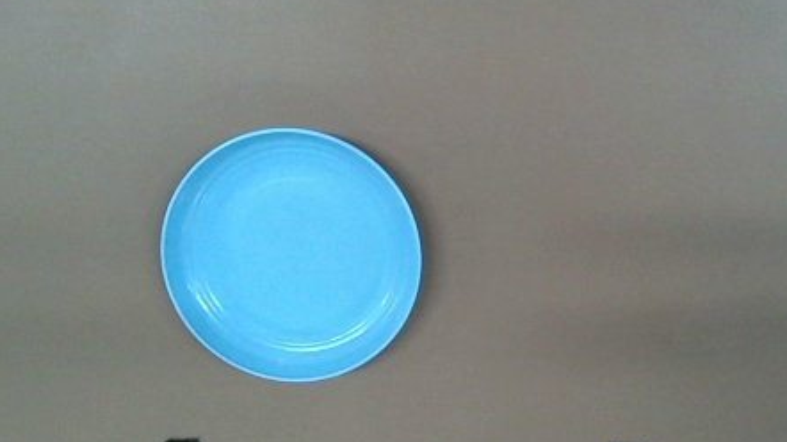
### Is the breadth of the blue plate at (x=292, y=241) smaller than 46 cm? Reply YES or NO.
YES

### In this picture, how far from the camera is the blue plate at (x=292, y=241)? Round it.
21 in

